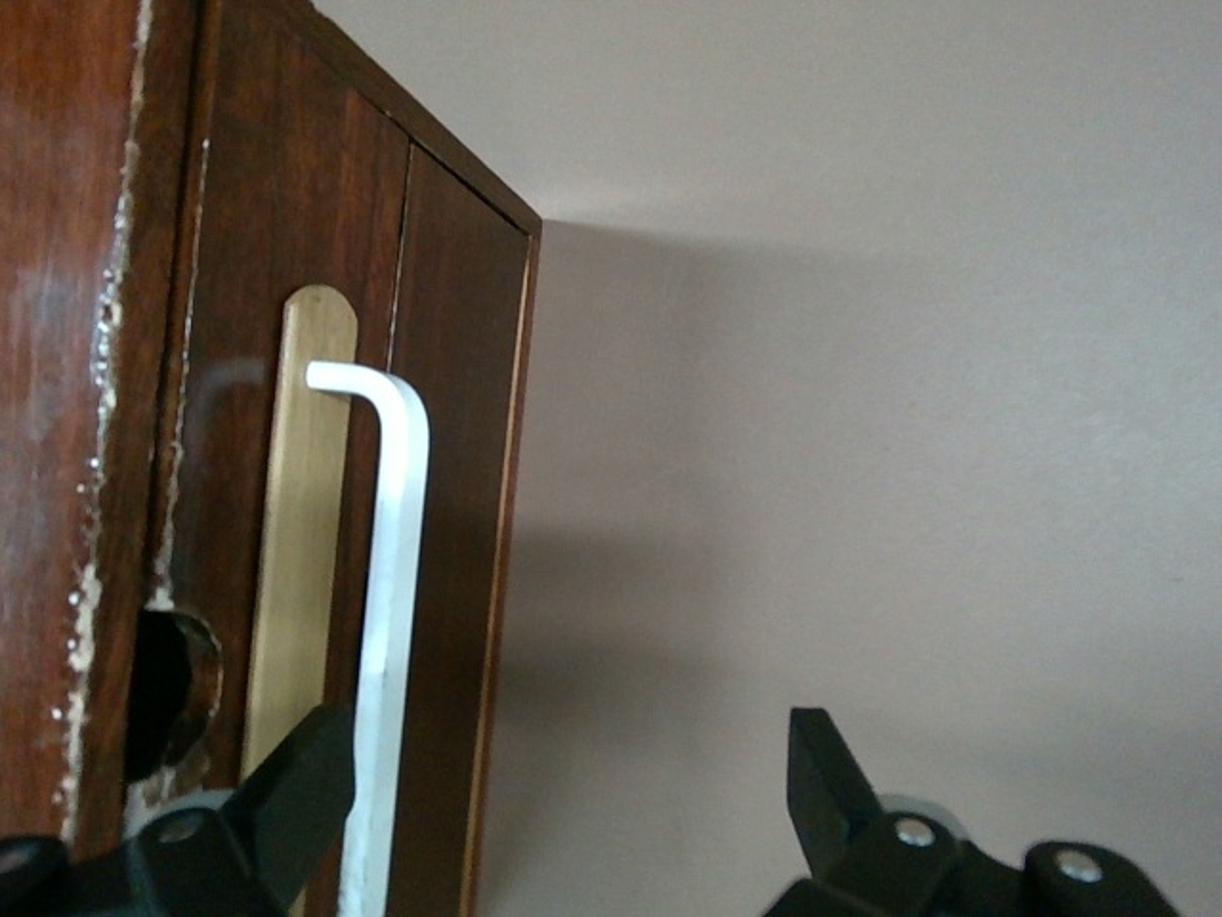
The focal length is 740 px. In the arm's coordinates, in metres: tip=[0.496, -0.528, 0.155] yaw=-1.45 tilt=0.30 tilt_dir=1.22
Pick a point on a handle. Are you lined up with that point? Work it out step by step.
Handle: pixel (396, 402)
Spot straight below the gripper: (695, 623)
Error right in the image ~ -0.049 m
Error up in the image ~ 0.080 m
Image right, in the arm's axes = (cos(yaw), sin(yaw)) = (cos(-1.45), sin(-1.45)) = (0.121, -0.993)
Image up, in the arm's axes = (-sin(yaw), cos(yaw)) = (0.993, 0.121)
Move = error right * image right + error up * image up = -0.049 * (0.121, -0.993) + 0.080 * (0.993, 0.121) = (0.074, 0.058) m
Target = tip + move = (0.496, -0.528) + (0.074, 0.058) = (0.570, -0.470) m
Length of the move = sqrt(0.074**2 + 0.058**2) = 0.094 m
Lined up (within 0.02 m)? 0.094 >= 0.02, so no
